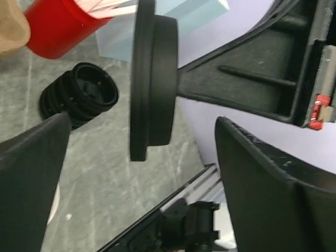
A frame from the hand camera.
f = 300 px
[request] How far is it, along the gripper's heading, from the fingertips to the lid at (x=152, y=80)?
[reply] 1.6cm
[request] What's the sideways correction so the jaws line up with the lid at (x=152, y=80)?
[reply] 0.6cm to the right
